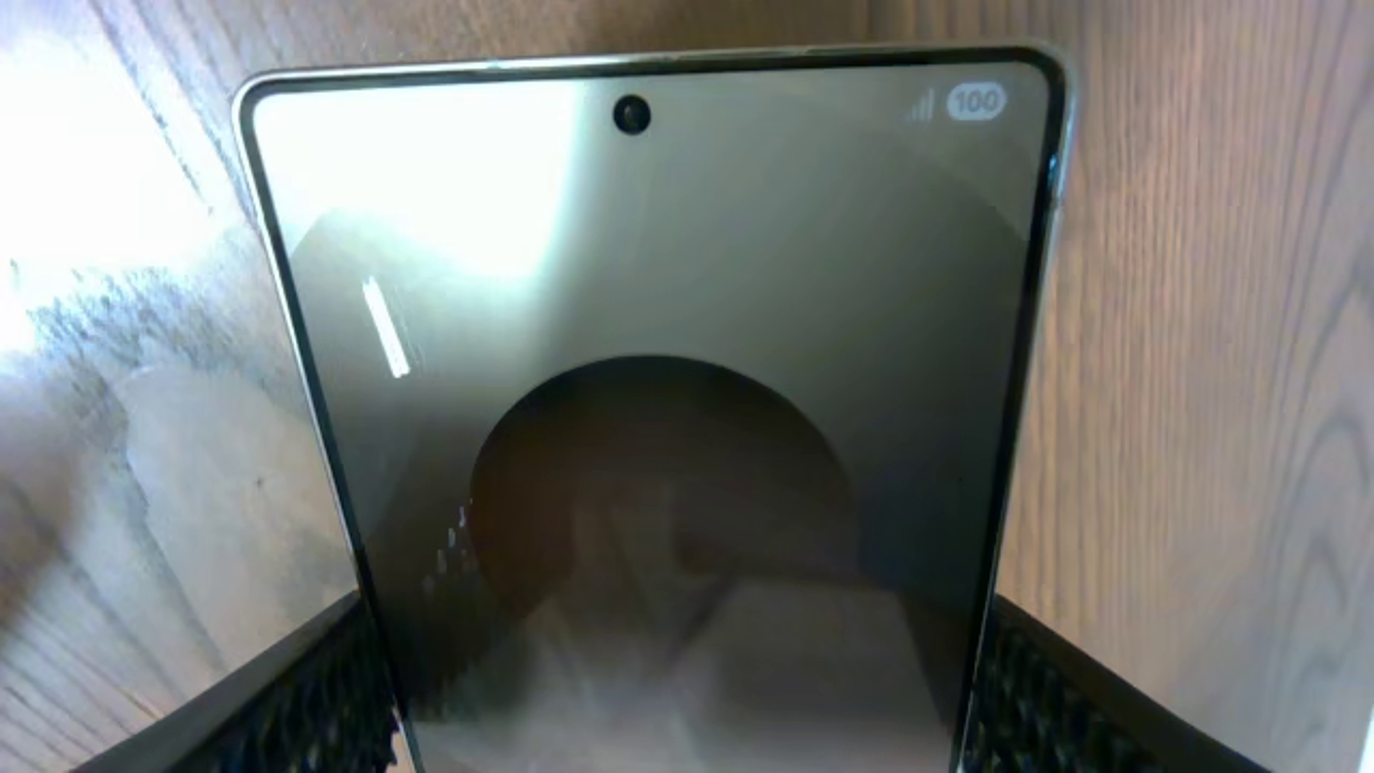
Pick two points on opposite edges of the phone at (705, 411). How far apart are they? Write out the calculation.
Actual size: about 7.9 cm
Opposite edges: (314, 417), (1018, 407)
Size in the image = sqrt((1018 - 314)^2 + (417 - 407)^2) = 704 px
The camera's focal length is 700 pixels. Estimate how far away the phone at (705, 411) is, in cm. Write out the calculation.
Depth = focal length * actual size / size in the image = 700 * 7.9 / 704 = 7.9 cm
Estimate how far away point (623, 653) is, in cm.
9.2
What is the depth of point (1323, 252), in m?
0.329
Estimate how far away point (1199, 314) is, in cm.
31.3
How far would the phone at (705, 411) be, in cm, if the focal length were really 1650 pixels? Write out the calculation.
Depth = focal length * actual size / size in the image = 1650 * 7.9 / 704 = 18.5 cm
